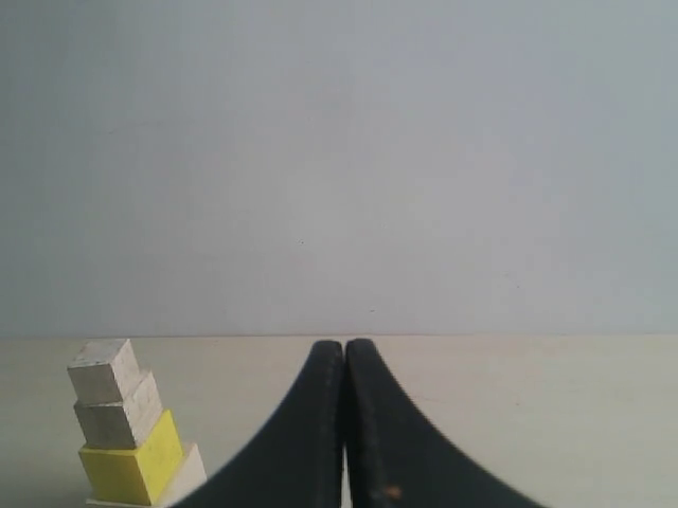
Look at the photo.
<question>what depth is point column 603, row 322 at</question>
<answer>approx. 29.2 in</answer>
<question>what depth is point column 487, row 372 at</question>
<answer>approx. 27.9 in</answer>
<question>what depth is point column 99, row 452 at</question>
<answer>approx. 18.5 in</answer>
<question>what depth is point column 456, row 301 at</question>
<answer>approx. 30.5 in</answer>
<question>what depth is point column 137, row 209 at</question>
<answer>approx. 32.2 in</answer>
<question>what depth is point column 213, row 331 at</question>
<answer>approx. 34.9 in</answer>
